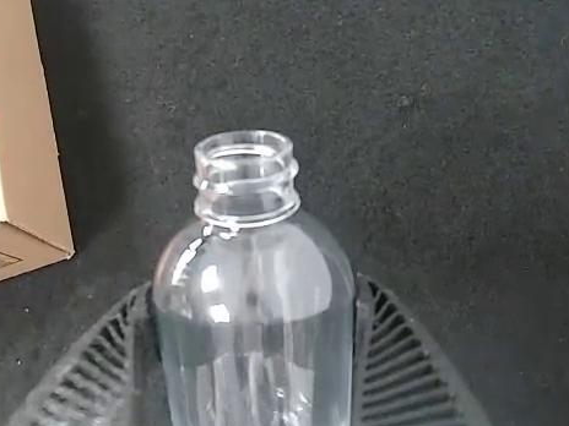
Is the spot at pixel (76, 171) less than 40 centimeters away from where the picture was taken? yes
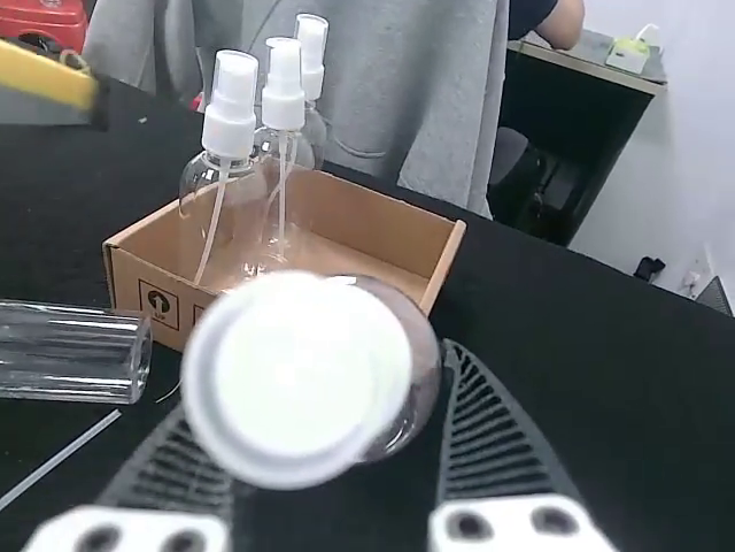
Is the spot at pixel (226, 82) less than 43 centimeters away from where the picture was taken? yes
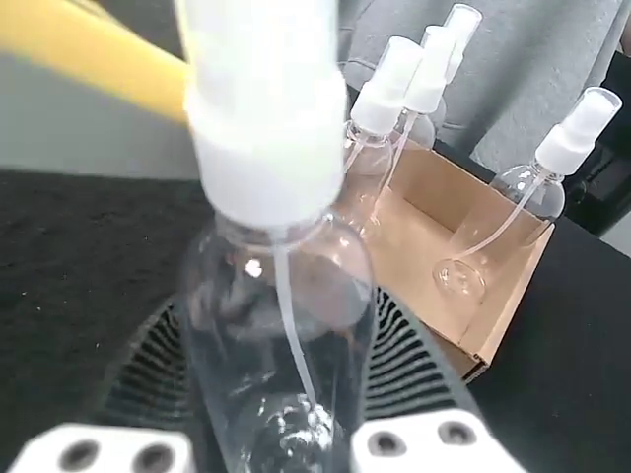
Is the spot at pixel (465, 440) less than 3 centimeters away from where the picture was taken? no
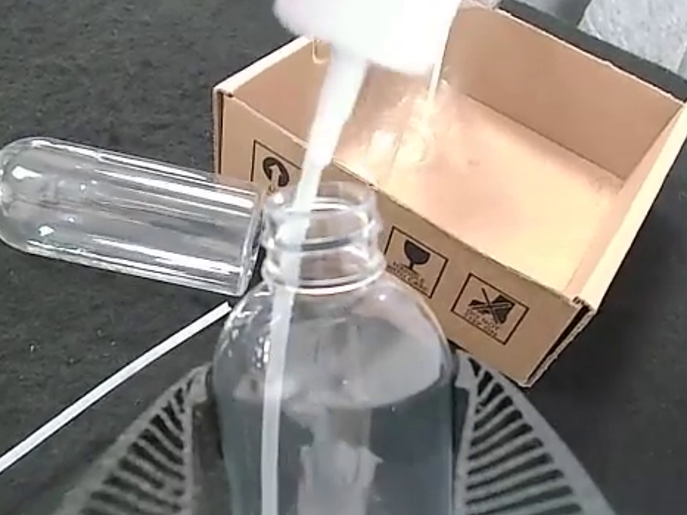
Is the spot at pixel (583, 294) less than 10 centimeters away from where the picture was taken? no
